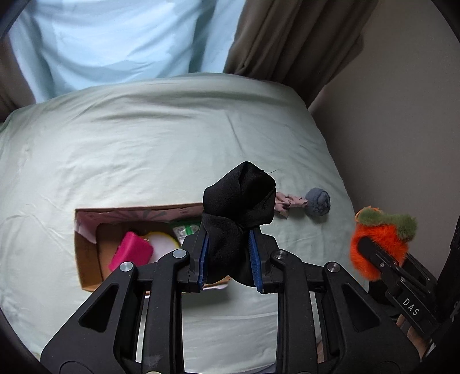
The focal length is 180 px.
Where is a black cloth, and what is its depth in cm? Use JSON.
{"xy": [240, 203], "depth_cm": 10.5}
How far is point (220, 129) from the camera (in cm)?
61.9
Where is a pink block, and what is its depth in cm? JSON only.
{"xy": [134, 249], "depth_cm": 31.9}
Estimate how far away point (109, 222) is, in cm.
36.9
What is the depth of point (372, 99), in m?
0.540
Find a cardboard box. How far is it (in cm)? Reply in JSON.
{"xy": [101, 230], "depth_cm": 36.2}
